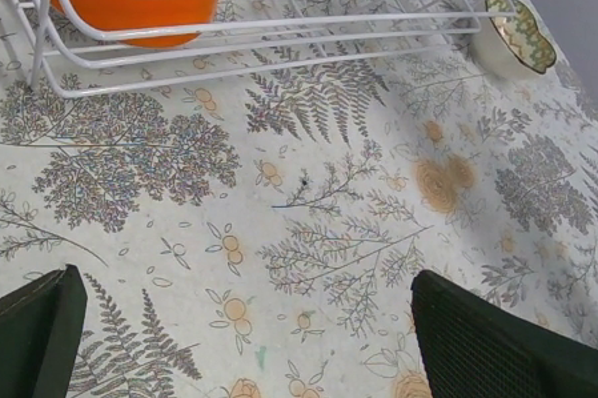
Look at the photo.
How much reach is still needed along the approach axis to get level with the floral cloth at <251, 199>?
134 millimetres
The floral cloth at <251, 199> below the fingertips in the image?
no
